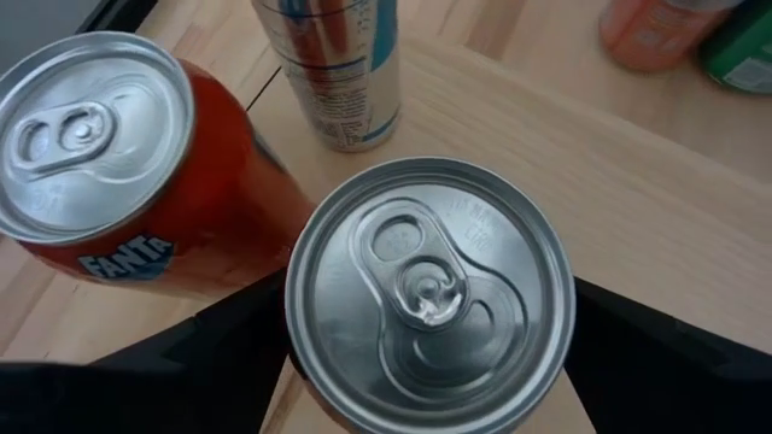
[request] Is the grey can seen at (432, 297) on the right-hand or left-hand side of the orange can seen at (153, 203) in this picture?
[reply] right
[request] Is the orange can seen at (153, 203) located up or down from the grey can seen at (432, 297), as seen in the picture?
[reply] up
